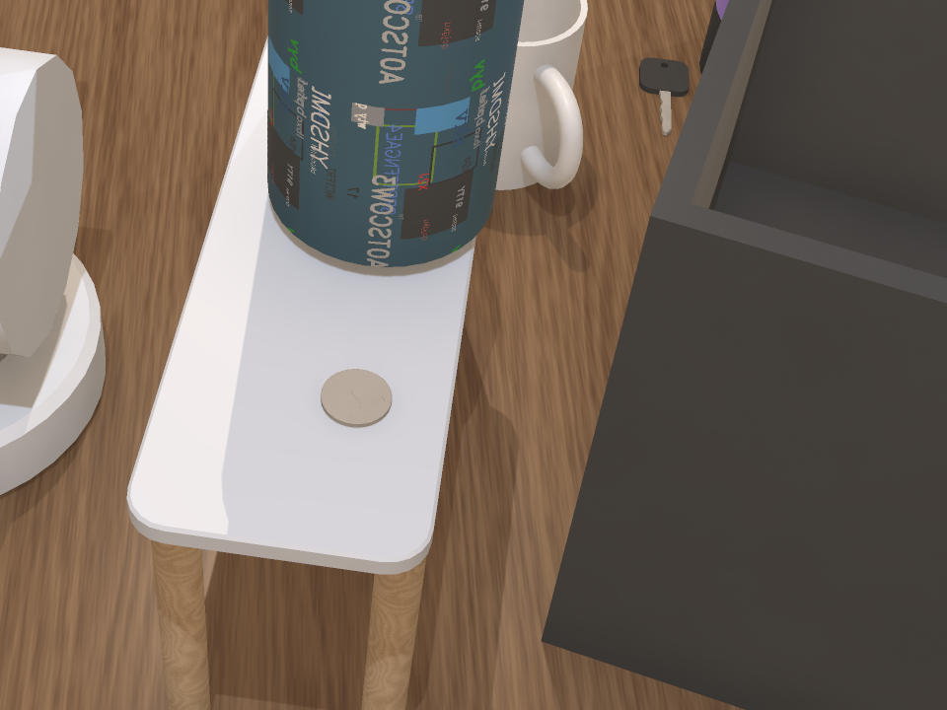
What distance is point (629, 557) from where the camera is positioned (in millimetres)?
527

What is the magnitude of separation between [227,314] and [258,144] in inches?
3.02

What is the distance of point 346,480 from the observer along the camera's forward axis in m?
0.43

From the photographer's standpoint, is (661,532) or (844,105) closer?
(661,532)

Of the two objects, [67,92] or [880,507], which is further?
[67,92]

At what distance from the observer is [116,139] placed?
0.74 meters

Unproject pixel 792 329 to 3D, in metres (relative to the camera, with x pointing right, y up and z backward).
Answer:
(0.088, 0.007, -0.429)

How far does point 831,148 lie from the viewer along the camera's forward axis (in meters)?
0.74

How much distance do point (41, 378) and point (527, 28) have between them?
0.29m

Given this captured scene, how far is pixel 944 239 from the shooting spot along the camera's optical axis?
0.74 metres

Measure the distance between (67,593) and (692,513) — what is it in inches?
9.23

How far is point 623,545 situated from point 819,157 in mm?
297

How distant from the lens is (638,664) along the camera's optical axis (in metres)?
0.57

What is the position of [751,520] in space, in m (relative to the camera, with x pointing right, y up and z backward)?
(0.088, -0.052, -0.493)

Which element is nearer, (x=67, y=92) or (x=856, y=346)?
(x=856, y=346)

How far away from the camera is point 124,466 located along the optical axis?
61.4 centimetres

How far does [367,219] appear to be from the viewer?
464 mm

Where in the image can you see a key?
(664, 84)
